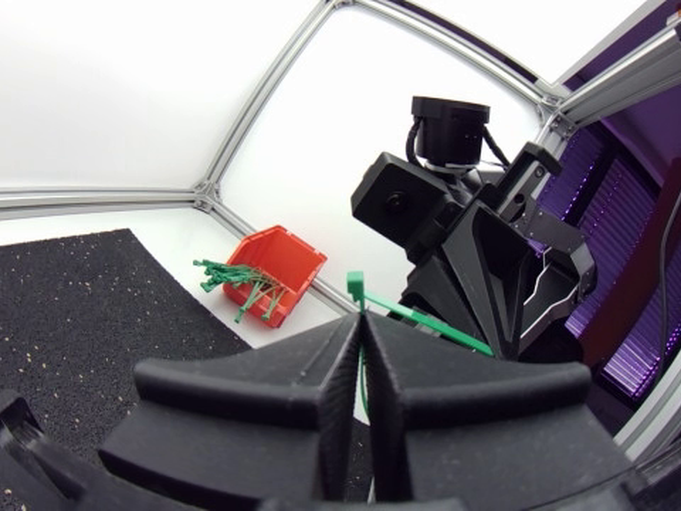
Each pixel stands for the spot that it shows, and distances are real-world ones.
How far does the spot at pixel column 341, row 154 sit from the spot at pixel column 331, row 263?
approx. 28.8 centimeters
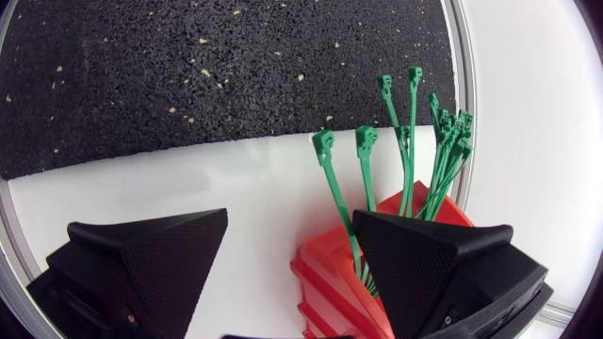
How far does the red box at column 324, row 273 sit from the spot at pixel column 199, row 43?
approx. 17.3 centimeters
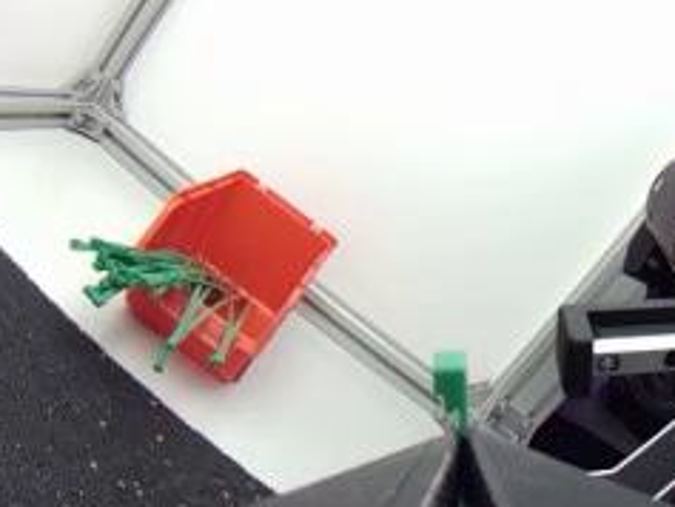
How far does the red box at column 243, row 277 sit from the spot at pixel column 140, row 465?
approx. 33.7 centimeters
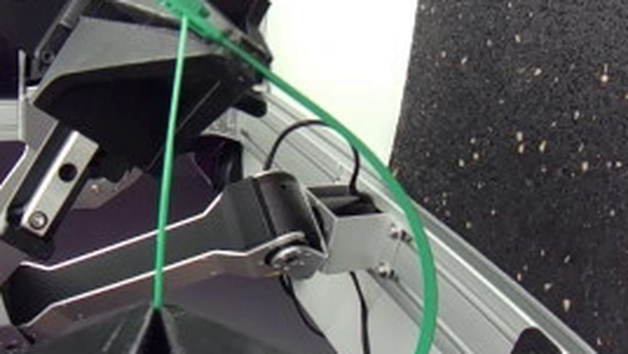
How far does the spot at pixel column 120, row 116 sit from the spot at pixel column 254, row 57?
approx. 6.7 centimeters
